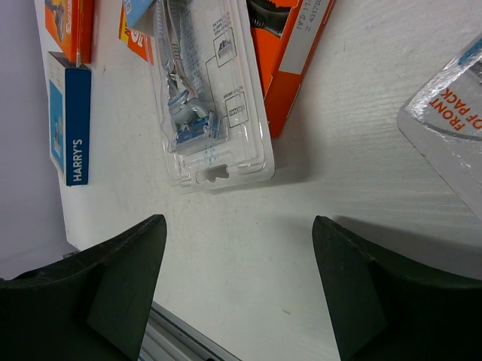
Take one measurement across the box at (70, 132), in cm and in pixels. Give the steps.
True size ≈ 19.3 cm
Endpoints: (69, 61), (71, 185)
Size in the image = √((71 - 69)² + (185 - 61)²) = 124 px
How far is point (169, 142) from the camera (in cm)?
19.7
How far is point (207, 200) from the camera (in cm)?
23.5
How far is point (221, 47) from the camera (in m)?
0.161
